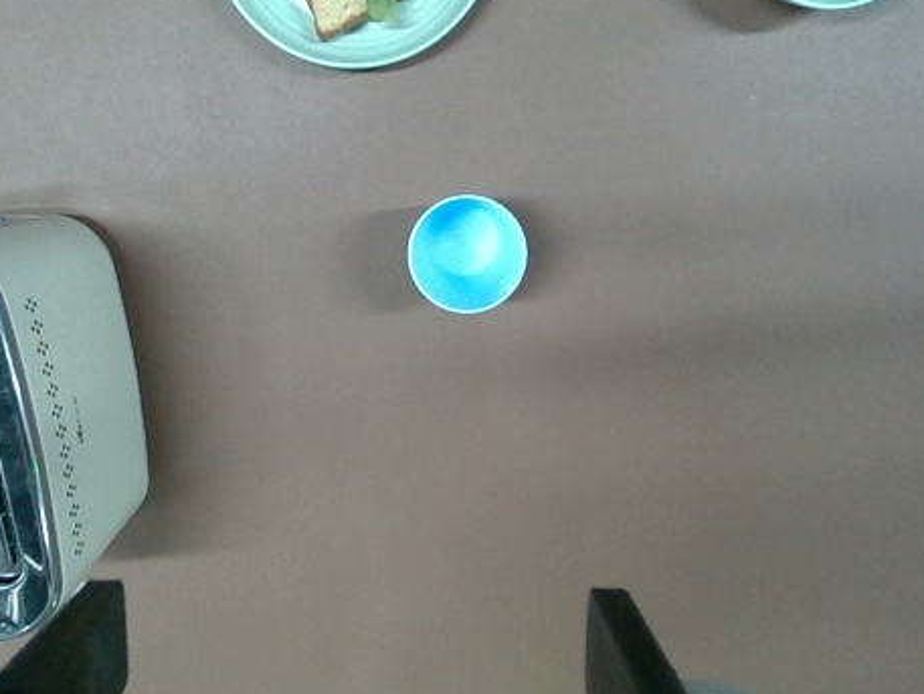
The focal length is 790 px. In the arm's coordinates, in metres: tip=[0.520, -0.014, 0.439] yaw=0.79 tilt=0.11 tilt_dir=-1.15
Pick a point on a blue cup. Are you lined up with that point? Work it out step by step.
Blue cup: pixel (466, 243)
Going straight down, the gripper lands at: (416, 302)
Error right in the picture ≈ 0.037 m
Error up in the picture ≈ 0.045 m
Picture right, in the arm's axes = (cos(yaw), sin(yaw)) = (cos(0.79), sin(0.79)) = (0.704, 0.710)
Picture up, in the arm's axes = (-sin(yaw), cos(yaw)) = (-0.710, 0.704)
Move = error right × picture right + error up × picture up = 0.037 × (0.704, 0.710) + 0.045 × (-0.710, 0.704) = (-0.006, 0.058) m
Target = tip + move = (0.520, -0.014) + (-0.006, 0.058) = (0.514, 0.044) m
Length of the move = √((-0.006)² + 0.058²) = 0.058 m
Lined up (within 0.02 m)? 0.058 ≥ 0.02, so no
